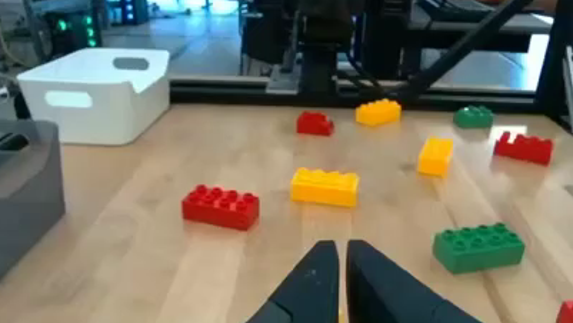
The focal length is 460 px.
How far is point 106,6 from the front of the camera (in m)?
4.123

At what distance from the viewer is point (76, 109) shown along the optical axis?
0.560 m

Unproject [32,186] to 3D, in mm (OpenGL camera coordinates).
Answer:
(-203, -20, -371)

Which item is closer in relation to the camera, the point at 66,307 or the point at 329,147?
the point at 66,307

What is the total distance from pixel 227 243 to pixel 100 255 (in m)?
0.102

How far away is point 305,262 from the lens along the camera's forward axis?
0.301 feet

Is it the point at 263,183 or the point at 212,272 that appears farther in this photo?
the point at 263,183

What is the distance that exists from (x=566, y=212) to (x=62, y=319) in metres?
0.446

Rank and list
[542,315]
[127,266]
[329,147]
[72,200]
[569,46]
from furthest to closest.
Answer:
[569,46], [329,147], [72,200], [127,266], [542,315]

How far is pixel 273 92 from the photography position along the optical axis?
74.3 cm

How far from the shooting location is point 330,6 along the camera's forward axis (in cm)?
50.6

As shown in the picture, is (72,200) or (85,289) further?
(72,200)

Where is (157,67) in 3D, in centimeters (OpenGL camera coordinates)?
(-18.9, 13.7, -69.4)

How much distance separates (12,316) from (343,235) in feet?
0.836

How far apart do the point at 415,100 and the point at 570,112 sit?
0.727 ft

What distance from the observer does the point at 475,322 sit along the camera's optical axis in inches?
2.58

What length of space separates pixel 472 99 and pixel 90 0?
153.65 inches

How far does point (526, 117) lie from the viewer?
27.83 inches

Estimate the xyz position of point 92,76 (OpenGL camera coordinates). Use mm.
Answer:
(-288, 125, -699)

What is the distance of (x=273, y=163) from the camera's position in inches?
21.05

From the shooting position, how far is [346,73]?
77.2 centimetres

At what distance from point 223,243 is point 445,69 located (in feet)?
1.604

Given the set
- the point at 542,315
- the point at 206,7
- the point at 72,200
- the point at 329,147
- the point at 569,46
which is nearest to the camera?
the point at 542,315
